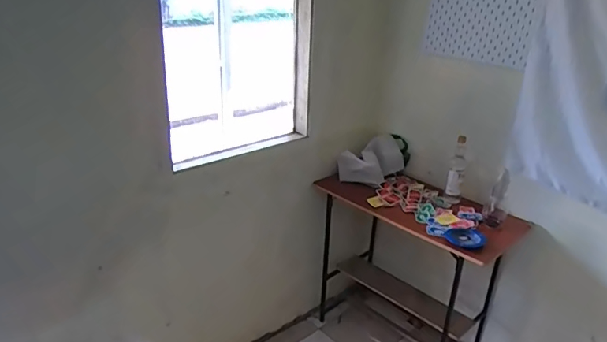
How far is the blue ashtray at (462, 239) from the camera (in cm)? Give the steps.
Endpoints: (445, 239), (486, 239)
Real span ≈ 14.3 cm
Span in the image = 486 − 445 = 41 px
Focal length ≈ 450 px
Depth = focal length × real span ÷ span in the image = 450 × 14.3 ÷ 41 = 157.0 cm
